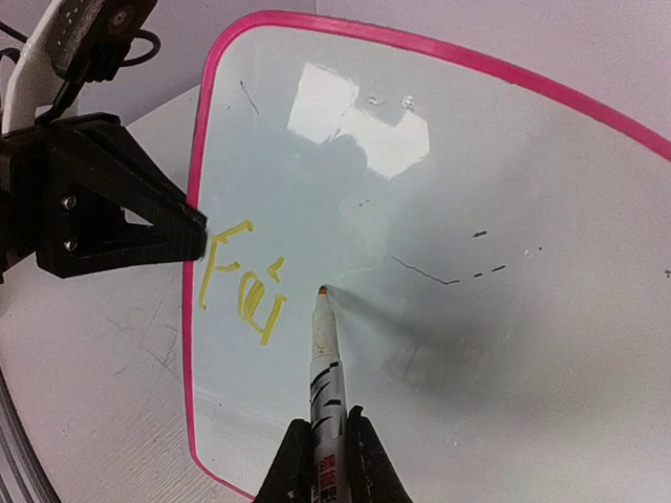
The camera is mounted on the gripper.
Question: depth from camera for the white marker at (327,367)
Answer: 0.102 metres.

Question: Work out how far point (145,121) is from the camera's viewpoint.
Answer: 0.500 metres.

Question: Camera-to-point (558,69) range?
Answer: 0.386 metres.

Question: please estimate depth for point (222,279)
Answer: 0.149 metres.

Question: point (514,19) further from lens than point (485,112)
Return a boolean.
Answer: True

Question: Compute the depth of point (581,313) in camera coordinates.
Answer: 0.105 metres.

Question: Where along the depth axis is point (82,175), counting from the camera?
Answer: 0.121 metres.

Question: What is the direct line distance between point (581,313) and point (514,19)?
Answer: 0.481 metres.

